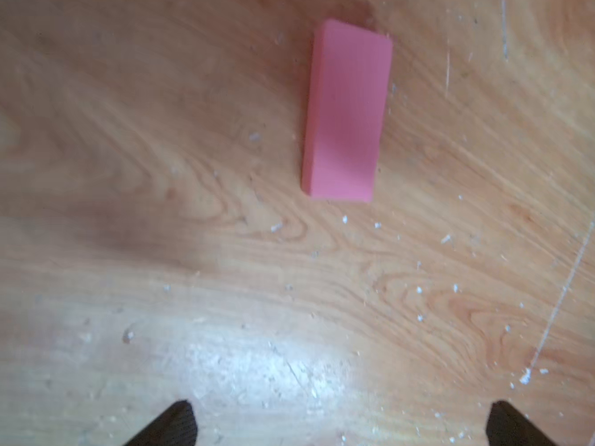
Can you estimate how wide the longer pink block actually is (cm)? roughly 3.1 centimetres
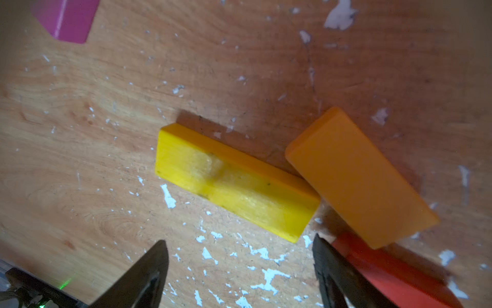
Can you estimate how wide the yellow block at pixel column 265, row 195 actually is (cm)? roughly 3.1 centimetres
